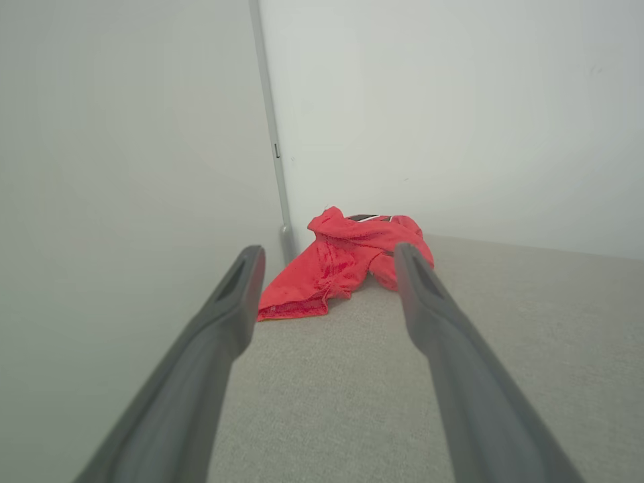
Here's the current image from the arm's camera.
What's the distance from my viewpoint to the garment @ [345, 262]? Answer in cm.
42.9 centimeters
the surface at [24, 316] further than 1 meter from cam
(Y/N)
N
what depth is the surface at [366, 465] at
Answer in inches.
9.1 inches
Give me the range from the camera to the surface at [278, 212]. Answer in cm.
87.7 centimeters
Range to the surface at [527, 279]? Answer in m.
0.375 meters
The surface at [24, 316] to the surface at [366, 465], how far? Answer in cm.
45.0 centimeters
